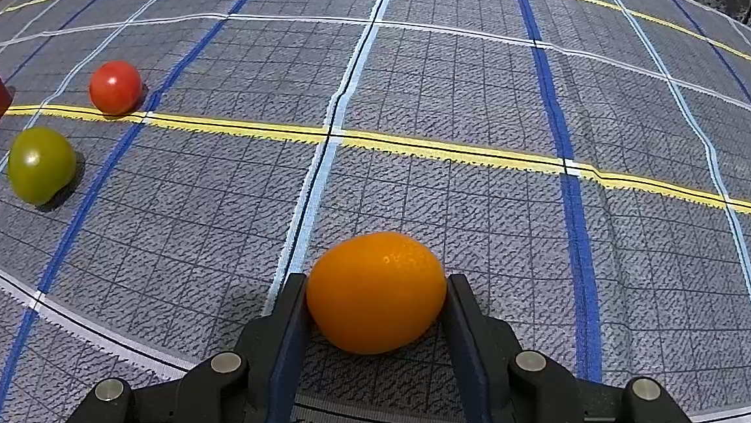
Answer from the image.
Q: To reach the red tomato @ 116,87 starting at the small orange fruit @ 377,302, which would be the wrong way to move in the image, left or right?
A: right
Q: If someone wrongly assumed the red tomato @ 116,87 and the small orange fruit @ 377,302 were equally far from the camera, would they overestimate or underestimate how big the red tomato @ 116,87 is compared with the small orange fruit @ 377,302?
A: underestimate
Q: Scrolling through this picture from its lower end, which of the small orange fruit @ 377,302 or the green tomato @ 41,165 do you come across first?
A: the small orange fruit
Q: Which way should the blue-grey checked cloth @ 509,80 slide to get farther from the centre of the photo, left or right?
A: right
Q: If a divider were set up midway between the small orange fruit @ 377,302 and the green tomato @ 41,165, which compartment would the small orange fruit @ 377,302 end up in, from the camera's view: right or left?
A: right
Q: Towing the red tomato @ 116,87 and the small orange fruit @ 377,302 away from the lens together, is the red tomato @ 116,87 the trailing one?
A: no
